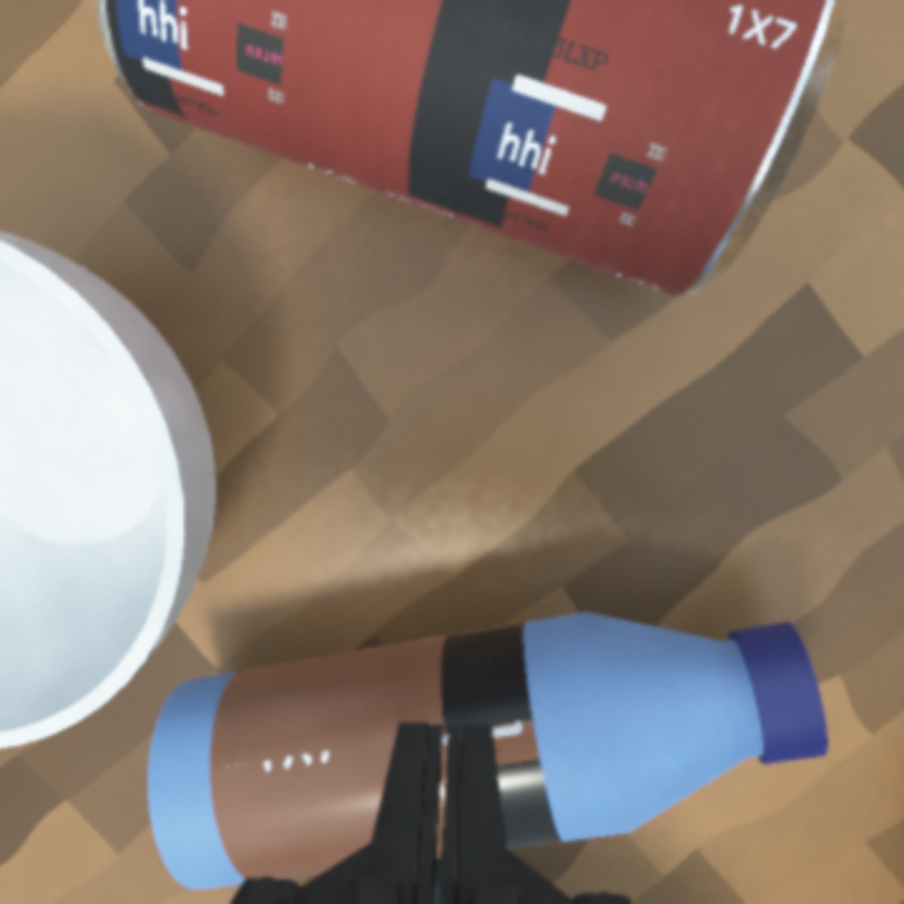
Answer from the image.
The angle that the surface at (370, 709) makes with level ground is 52 degrees.
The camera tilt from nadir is 13 degrees.
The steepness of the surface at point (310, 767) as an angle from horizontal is 28 degrees.
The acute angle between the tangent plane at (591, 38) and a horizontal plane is 5 degrees.
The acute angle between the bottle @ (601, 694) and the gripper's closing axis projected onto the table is 14 degrees.
